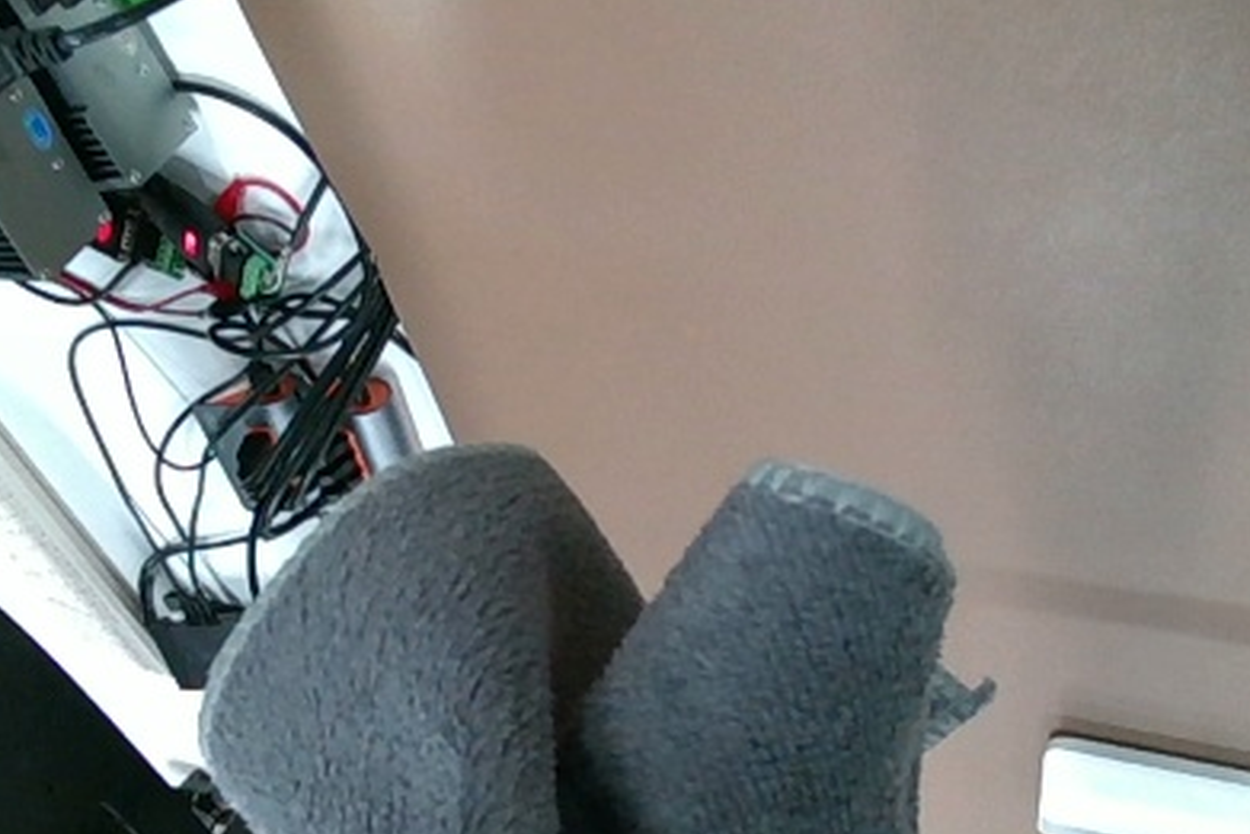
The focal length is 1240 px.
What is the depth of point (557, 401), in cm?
58.5
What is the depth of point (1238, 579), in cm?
50.0
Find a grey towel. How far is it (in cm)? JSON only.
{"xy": [497, 755], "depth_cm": 15.0}
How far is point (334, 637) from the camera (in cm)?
16.6
